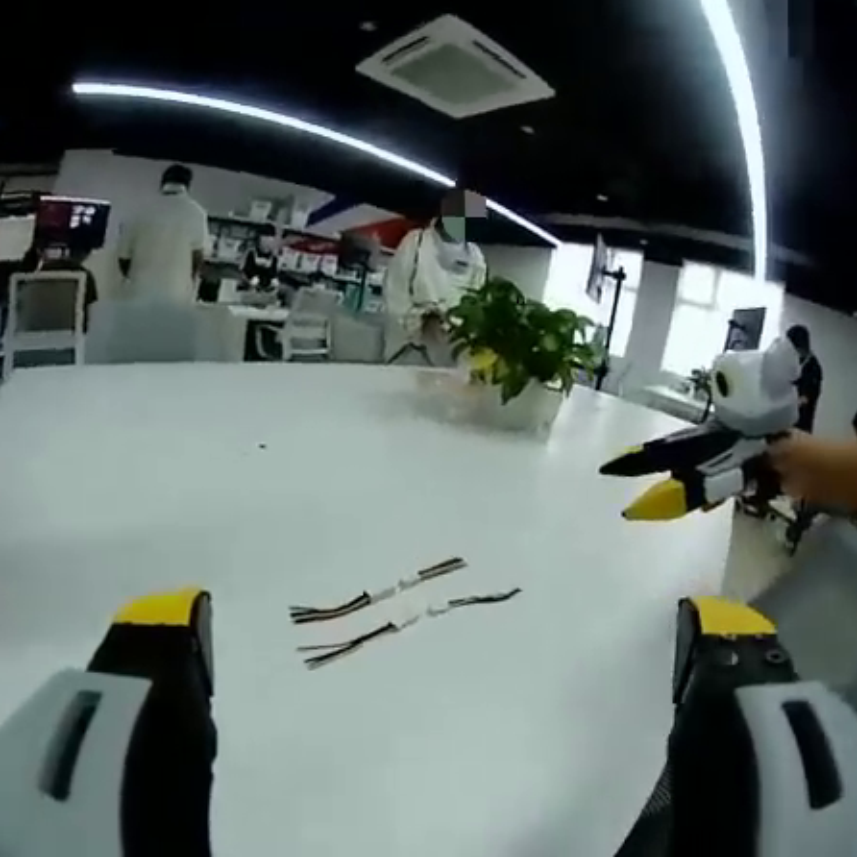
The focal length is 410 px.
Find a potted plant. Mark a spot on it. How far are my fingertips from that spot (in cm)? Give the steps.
Where the fingertips would meet: pixel (443, 569), depth ≈ 12.4 cm
Potted plant: pixel (525, 348), depth ≈ 85.4 cm
Ahead = object depth - fingertip depth = 85.4 - 12.4 = 73.0 cm
Right of the fingertips ≈ 16.2 cm
Down from the fingertips ≈ -18.8 cm
Total distance = √(ahead² + right² + down²) = √(73.0² + 16.2² + (-18.8)²) = 77.1 cm
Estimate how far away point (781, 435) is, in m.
0.257
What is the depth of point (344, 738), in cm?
17.2
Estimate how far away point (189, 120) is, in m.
3.079
